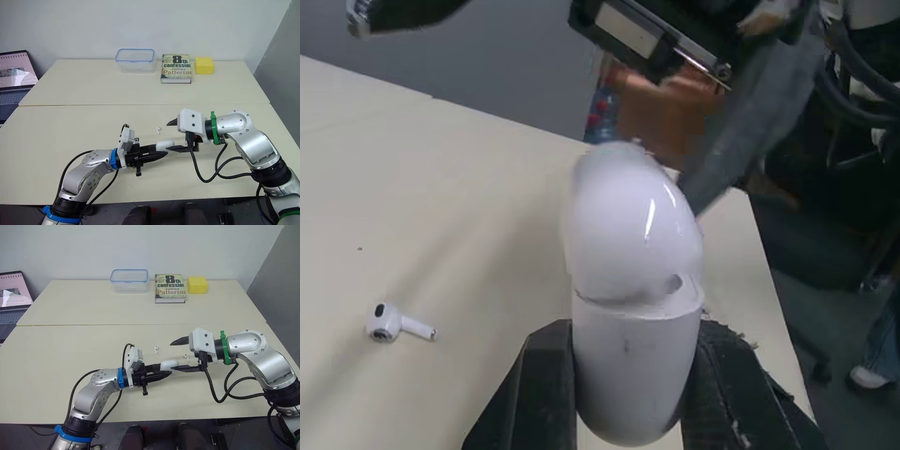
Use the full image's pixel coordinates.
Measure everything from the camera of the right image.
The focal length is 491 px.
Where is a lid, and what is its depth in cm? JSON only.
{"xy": [625, 232], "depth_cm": 6.7}
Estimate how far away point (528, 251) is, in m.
0.311
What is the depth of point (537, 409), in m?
0.066
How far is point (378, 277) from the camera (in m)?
0.246
